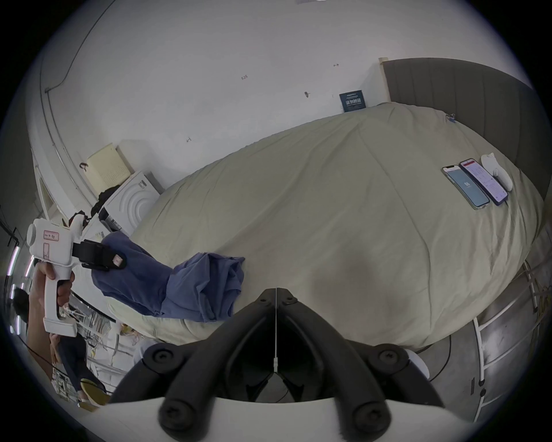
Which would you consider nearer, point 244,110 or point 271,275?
point 271,275

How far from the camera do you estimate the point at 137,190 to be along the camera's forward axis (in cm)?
111.5

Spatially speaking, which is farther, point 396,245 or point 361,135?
point 361,135

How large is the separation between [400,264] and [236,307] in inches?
10.82

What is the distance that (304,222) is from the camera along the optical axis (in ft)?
1.082

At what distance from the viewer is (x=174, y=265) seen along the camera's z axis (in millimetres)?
412

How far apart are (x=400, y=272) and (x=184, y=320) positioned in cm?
39.8

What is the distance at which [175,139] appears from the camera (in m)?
1.122

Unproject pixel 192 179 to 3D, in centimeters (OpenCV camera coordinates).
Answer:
(-58.9, -29.1, 103.3)

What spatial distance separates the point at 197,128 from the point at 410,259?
4.739ft

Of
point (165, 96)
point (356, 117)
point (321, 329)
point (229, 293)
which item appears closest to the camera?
point (321, 329)

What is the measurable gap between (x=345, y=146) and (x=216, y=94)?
3.356 feet

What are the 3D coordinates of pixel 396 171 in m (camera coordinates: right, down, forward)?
(0.291, -0.121, 0.314)

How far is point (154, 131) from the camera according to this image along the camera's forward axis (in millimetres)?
1042

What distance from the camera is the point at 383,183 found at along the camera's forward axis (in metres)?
0.308

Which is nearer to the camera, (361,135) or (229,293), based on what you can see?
(229,293)

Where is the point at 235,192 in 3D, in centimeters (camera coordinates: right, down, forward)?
(-14.3, -10.2, 55.6)

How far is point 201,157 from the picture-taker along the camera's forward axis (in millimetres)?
1245

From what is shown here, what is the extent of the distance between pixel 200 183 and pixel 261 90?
29.62 inches

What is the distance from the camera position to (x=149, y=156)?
47.67 inches

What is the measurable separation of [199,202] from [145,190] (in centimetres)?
108.9

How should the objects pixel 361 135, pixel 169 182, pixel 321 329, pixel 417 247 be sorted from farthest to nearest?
pixel 169 182 > pixel 361 135 > pixel 417 247 > pixel 321 329

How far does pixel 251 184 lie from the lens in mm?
545
